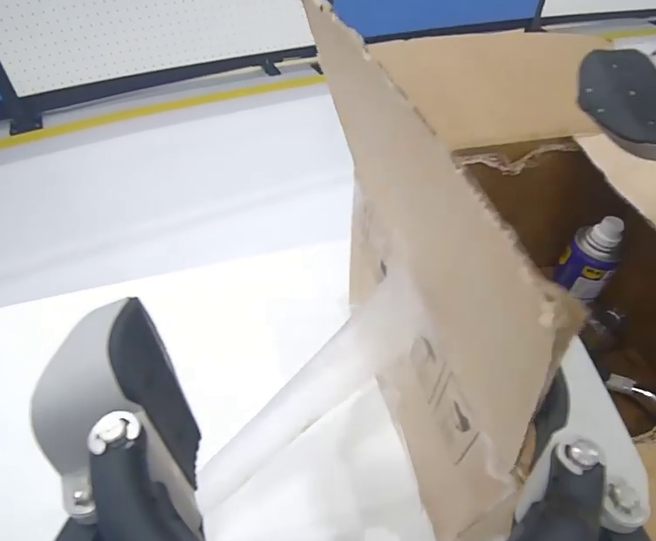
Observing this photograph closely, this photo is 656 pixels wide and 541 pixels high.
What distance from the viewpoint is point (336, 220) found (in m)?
1.450

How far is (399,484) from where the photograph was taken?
304 millimetres

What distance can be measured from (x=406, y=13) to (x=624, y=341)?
2410 millimetres

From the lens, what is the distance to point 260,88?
2.135m

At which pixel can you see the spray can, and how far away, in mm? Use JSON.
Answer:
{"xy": [592, 256], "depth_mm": 336}

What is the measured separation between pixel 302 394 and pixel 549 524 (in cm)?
18.9

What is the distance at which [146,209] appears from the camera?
1.515 meters

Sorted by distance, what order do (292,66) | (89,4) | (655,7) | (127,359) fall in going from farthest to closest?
(655,7) > (292,66) > (89,4) > (127,359)

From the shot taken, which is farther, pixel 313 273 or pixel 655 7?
pixel 655 7

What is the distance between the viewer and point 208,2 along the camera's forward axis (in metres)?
1.923

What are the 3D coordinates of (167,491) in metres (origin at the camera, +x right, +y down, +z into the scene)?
(-0.032, 0.044, 0.078)

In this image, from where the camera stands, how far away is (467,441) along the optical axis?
0.647 ft

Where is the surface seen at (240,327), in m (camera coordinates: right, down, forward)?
(-0.086, 0.056, 0.410)

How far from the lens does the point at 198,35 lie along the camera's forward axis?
1988mm

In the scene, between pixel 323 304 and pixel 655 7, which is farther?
pixel 655 7

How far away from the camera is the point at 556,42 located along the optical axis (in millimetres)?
391

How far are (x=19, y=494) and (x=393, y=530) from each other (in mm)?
287

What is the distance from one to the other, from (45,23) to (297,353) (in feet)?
6.742
